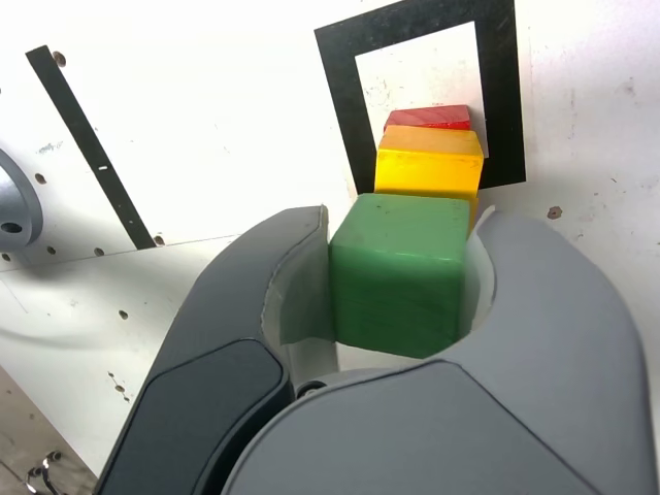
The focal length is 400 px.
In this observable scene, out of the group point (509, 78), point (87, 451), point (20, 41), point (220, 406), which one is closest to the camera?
point (220, 406)

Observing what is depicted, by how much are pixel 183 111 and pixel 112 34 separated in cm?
5.8

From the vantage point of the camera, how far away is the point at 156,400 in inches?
2.60

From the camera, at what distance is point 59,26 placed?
0.245m

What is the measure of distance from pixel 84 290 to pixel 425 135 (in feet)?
1.109

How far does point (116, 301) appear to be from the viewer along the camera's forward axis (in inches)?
14.26

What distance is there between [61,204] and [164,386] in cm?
31.6

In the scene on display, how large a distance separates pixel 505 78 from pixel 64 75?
10.65 inches

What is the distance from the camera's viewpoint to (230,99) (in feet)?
0.798

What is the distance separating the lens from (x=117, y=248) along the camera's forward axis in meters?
0.328

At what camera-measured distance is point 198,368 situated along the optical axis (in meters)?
0.070

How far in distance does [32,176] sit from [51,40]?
4.38 inches

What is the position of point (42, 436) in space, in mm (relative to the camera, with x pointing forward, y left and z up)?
(2086, 1486, -987)

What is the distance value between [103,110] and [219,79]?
0.296 ft

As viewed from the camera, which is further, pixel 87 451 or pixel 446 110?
pixel 87 451

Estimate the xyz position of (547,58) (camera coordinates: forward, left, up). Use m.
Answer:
(0.196, -0.108, 0.093)

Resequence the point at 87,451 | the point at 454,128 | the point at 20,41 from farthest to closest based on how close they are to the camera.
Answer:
the point at 87,451
the point at 20,41
the point at 454,128

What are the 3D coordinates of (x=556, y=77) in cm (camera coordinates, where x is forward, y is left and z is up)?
(19.9, -11.5, 8.5)

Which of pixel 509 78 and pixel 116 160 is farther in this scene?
pixel 116 160

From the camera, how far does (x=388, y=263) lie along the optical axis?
0.370 feet

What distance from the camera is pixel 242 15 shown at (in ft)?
0.716

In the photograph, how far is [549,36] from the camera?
19.1 cm

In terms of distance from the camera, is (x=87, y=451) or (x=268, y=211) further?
(x=87, y=451)
